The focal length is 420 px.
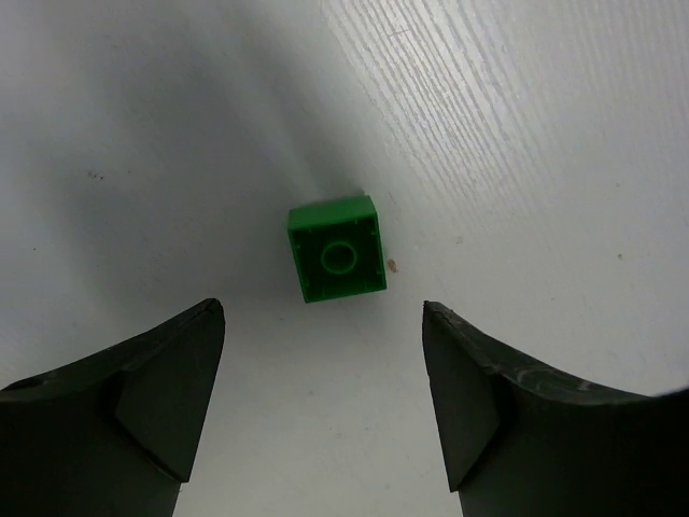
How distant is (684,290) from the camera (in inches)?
7.86

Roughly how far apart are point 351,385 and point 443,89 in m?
0.143

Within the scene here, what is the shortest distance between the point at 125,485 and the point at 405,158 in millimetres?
135

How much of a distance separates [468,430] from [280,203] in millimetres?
109

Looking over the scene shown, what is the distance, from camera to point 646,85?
15.6cm

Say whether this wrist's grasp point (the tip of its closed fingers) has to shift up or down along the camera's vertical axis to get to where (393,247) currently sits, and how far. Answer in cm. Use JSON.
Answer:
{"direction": "up", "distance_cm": 2.3}

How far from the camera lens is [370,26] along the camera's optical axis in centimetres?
14.1

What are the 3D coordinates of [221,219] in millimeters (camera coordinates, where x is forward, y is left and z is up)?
(170, 46, 17)

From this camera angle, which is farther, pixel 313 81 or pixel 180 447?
pixel 313 81

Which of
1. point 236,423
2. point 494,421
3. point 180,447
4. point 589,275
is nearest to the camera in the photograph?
point 494,421

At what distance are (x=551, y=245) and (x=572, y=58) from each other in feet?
0.245

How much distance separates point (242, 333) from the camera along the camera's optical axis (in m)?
0.196

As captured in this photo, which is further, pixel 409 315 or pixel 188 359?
pixel 409 315

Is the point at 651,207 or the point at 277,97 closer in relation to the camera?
the point at 277,97

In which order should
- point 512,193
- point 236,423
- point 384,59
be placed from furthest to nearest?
point 236,423 → point 512,193 → point 384,59

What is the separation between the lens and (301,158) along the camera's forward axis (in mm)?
161

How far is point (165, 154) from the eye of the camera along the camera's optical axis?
0.157 metres

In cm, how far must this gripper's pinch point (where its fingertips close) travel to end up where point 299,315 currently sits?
4.6

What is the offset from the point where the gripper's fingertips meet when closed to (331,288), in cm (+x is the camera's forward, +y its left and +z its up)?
(1.3, -0.3, 0.7)

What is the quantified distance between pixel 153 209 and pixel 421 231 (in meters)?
0.109

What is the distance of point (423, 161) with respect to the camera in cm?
16.4

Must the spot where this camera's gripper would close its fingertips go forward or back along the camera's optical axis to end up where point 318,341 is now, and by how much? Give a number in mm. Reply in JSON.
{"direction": "forward", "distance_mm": 51}

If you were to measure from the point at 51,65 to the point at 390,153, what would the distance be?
0.121m

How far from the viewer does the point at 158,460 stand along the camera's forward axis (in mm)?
97

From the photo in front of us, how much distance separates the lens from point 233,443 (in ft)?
0.751

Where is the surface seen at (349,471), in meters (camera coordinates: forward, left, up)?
(0.245, -0.008, -0.121)

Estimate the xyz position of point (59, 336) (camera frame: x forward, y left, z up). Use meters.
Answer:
(0.191, 0.127, -0.034)
